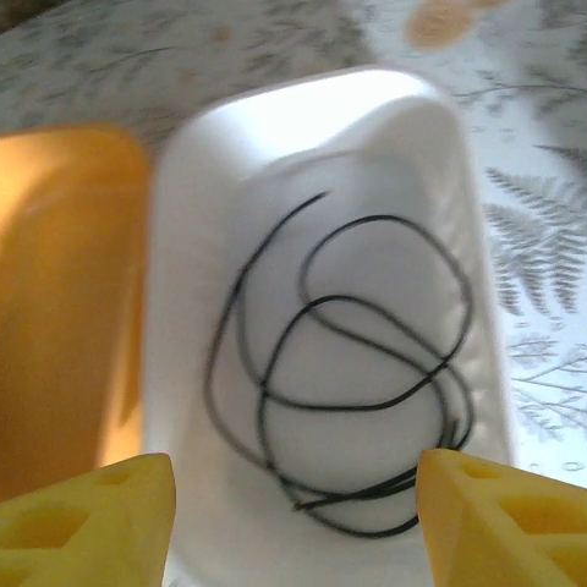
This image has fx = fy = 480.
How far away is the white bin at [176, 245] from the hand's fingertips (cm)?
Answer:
roughly 18.1cm
